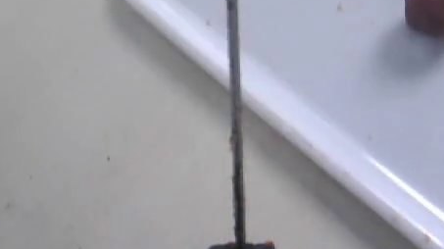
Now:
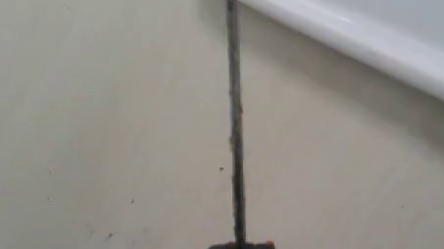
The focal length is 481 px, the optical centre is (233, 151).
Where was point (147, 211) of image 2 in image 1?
[44, 187]
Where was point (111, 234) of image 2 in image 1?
[10, 205]
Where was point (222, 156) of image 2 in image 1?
[112, 147]
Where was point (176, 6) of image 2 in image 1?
[86, 4]
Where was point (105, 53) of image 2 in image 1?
[17, 36]
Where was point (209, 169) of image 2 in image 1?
[100, 157]
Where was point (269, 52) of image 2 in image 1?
[160, 62]
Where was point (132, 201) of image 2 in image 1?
[32, 177]
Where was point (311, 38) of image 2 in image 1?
[194, 56]
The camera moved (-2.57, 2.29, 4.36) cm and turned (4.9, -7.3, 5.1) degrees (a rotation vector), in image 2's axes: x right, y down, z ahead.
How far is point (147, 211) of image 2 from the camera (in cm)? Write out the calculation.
Match in image 1: (44, 187)
Lens distortion: small
Corrected for the turn = (44, 187) rotated by (-4.9, 7.3, -5.1) degrees = (116, 240)
Parallax in x = 116 − 147 = -31 px
Pixels from centre = 116 − 233 = -117 px
Depth = (focal length × move right − pixels from centre × move ahead) ÷ parallax = (481 × (-2.57) − (-117) × 4.36) ÷ (-31) = (-1236.17 − (-510.12)) ÷ (-31) = -726.05 ÷ (-31) = 23.4 cm
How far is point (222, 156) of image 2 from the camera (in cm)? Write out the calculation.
Match in image 1: (112, 147)
Lens distortion: small
Corrected for the turn = (112, 147) rotated by (-4.9, 7.3, -5.1) degrees = (177, 196)
Parallax in x = 177 − 222 = -45 px
Pixels from centre = 177 − 233 = -56 px
Depth = (focal length × move right − pixels from centre × move ahead) ÷ parallax = (481 × (-2.57) − (-56) × 4.36) ÷ (-45) = (-1236.17 − (-244.16)) ÷ (-45) = -992.01 ÷ (-45) = 22.0 cm
